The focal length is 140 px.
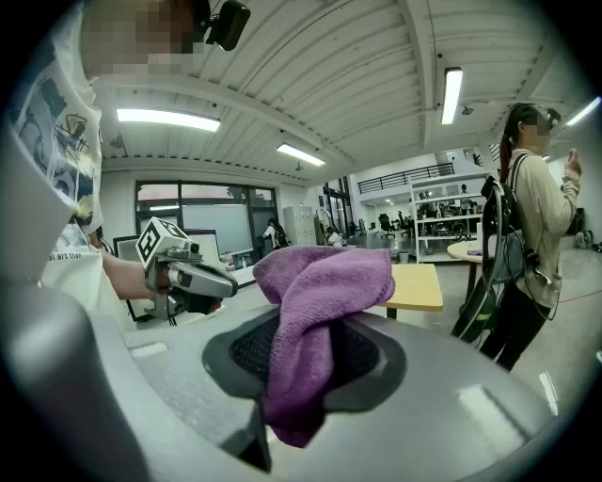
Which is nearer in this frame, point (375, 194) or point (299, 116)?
point (299, 116)

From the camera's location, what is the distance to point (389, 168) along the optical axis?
7086 mm

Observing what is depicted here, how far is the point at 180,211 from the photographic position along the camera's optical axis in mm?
2362

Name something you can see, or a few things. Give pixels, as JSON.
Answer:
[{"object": "cloth", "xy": [315, 320]}]

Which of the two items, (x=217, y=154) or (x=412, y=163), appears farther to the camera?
(x=412, y=163)

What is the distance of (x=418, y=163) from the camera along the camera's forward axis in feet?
20.054

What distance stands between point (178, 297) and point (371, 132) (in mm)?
3392

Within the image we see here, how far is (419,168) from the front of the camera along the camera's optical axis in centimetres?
611.6

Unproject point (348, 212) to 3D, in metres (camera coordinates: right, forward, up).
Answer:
(2.029, 6.616, 1.254)

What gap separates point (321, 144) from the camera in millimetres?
2424

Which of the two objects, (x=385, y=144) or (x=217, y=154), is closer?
(x=217, y=154)

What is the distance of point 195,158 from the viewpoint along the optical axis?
220.2cm

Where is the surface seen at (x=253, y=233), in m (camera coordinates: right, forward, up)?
(-1.390, 3.648, 0.121)

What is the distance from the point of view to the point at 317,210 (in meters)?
5.155

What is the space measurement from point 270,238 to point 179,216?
86.19 inches

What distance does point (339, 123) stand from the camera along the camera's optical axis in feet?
6.722

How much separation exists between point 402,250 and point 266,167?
4109 mm

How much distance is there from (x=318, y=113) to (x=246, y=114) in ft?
3.472
